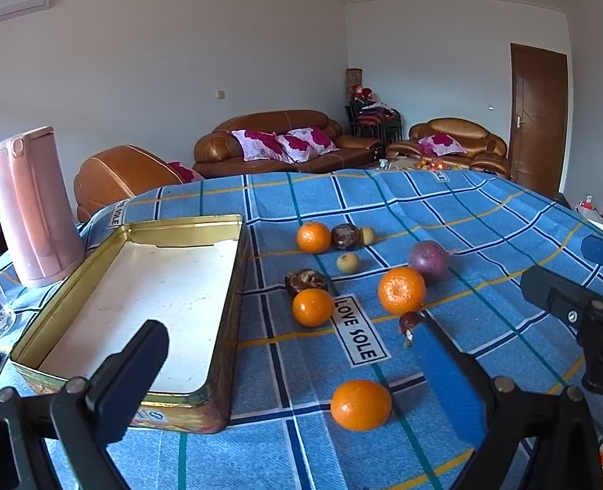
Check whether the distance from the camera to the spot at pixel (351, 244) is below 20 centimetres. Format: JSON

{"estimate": false}

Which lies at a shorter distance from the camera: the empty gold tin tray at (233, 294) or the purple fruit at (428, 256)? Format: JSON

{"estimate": "empty gold tin tray"}

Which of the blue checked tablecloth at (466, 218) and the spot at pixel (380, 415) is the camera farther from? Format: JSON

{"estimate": "blue checked tablecloth at (466, 218)"}

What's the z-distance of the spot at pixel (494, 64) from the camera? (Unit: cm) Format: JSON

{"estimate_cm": 282.9}

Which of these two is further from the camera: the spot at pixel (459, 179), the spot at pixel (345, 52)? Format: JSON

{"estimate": "spot at pixel (345, 52)"}

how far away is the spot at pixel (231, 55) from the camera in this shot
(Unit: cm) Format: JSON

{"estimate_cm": 258.0}

